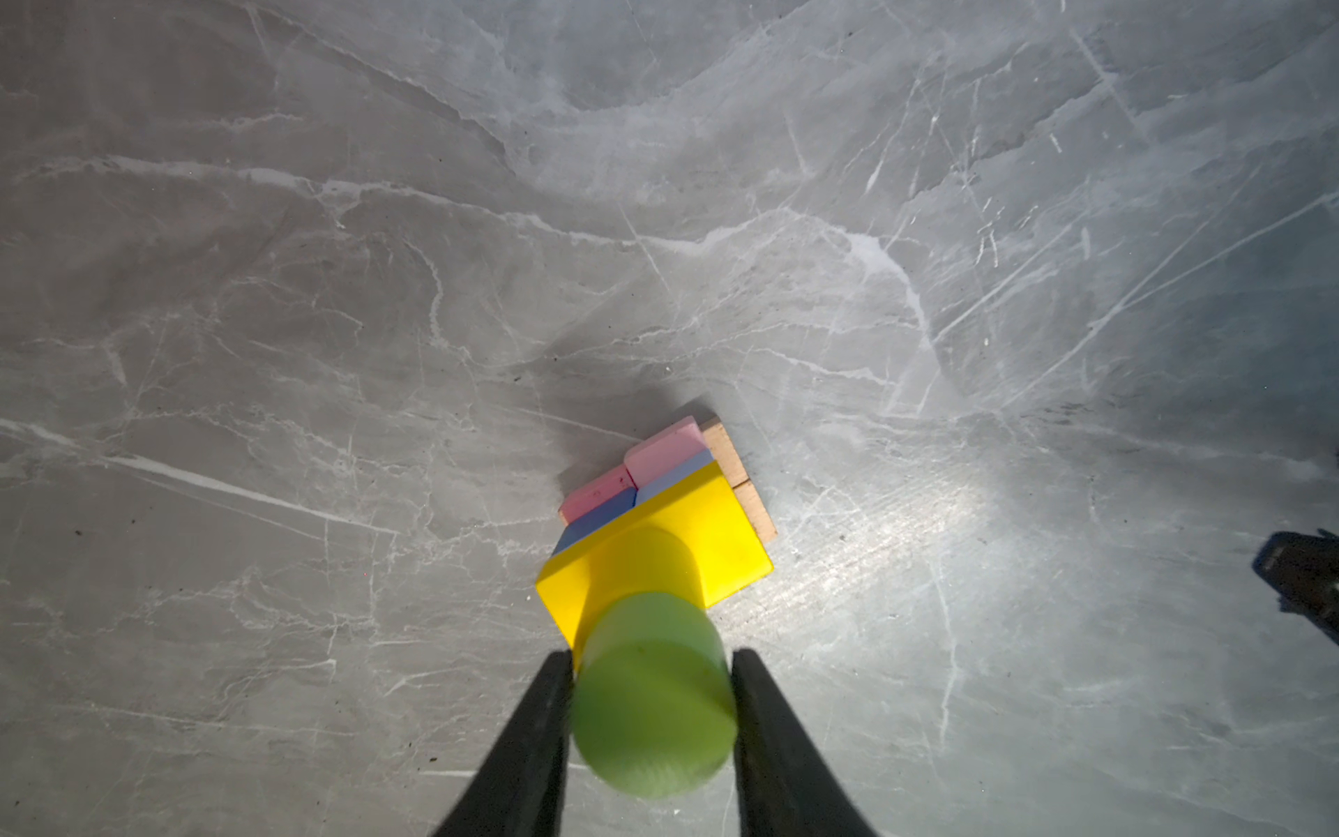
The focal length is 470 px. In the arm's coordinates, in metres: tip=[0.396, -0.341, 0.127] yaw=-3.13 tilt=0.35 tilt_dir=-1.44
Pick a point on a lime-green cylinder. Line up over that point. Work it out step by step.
Lime-green cylinder: pixel (653, 713)
Where the gripper would land: (648, 682)
Error right in the image ~ 0.001 m
Error up in the image ~ 0.002 m
Image right, in the arm's axes = (cos(yaw), sin(yaw)) = (cos(-3.13), sin(-3.13)) = (-1.000, -0.012)
Image up, in the arm's axes = (-sin(yaw), cos(yaw)) = (0.012, -1.000)
Move = error right * image right + error up * image up = 0.001 * (-1.000, -0.012) + 0.002 * (0.012, -1.000) = (-0.001, -0.002) m
Goal = tip + move = (0.396, -0.341) + (-0.001, -0.002) = (0.395, -0.343) m
Distance to move = sqrt((-0.001)**2 + (-0.002)**2) = 0.002 m
Lined up already (within 0.02 m)? 0.002 < 0.02, so yes
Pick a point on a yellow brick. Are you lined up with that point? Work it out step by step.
Yellow brick: pixel (723, 528)
Where the gripper would land: (648, 682)
Error right in the image ~ 0.019 m
Error up in the image ~ 0.017 m
Image right, in the arm's axes = (cos(yaw), sin(yaw)) = (cos(-3.13), sin(-3.13)) = (-1.000, -0.012)
Image up, in the arm's axes = (-sin(yaw), cos(yaw)) = (0.012, -1.000)
Move = error right * image right + error up * image up = 0.019 * (-1.000, -0.012) + 0.017 * (0.012, -1.000) = (-0.019, -0.017) m
Goal = tip + move = (0.396, -0.341) + (-0.019, -0.017) = (0.377, -0.358) m
Distance to move = sqrt((-0.019)**2 + (-0.017)**2) = 0.025 m
Lined up (within 0.02 m)? 0.025 >= 0.02, so no
